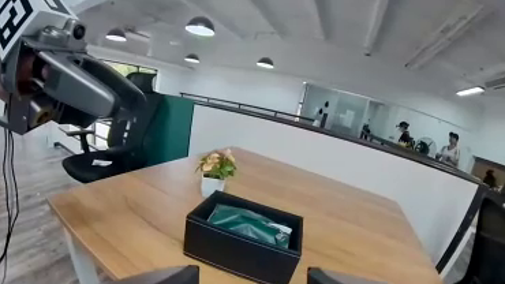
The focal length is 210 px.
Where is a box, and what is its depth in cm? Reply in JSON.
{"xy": [227, 250], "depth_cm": 34.7}
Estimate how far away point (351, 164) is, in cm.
107.8
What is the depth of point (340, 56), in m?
5.486
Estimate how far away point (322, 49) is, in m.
5.599
